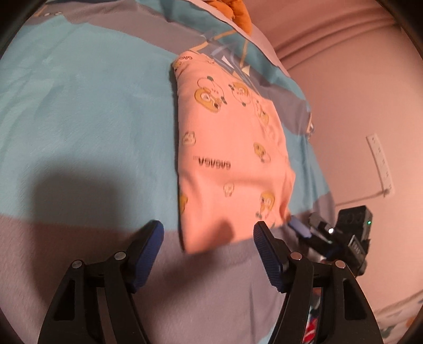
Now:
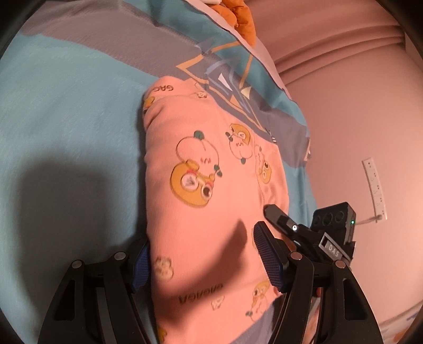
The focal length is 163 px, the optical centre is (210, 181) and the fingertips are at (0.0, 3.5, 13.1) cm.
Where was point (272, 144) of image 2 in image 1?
[267, 100]
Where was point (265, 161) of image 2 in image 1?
[262, 110]
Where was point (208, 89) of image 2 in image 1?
[215, 61]
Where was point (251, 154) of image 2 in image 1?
[249, 101]
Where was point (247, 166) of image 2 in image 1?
[247, 108]
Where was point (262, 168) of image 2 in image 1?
[261, 114]
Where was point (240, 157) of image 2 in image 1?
[241, 101]
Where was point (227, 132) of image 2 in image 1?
[229, 85]
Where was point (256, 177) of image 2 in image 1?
[256, 117]
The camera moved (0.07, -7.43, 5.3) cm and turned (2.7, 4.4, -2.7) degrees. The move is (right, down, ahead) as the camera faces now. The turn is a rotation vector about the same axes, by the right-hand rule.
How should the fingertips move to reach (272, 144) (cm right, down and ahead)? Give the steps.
Match in image 1: (267, 100)
Lens distortion: too large to triangulate
Estimated depth: about 21.2 cm
Right of the camera: about 8.6 cm
Down from the camera: about -5.2 cm
Offset = (right, down, depth) - fingertips = (8.6, -5.2, 21.2) - (0.0, 3.5, 13.1) = (8.6, -8.7, 8.1) cm
If I closed now, would that point be between the fingertips? no
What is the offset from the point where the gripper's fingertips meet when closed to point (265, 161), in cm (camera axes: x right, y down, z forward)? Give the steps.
Match in image 1: (262, 110)
Lens distortion: too large to triangulate
Estimated depth: about 19.0 cm
Right of the camera: about 6.7 cm
Down from the camera: about -2.4 cm
Offset = (right, down, depth) - fingertips = (6.7, -2.4, 19.0) - (0.0, 3.5, 13.1) = (6.7, -5.9, 5.9) cm
If I closed now, would that point be between the fingertips? no
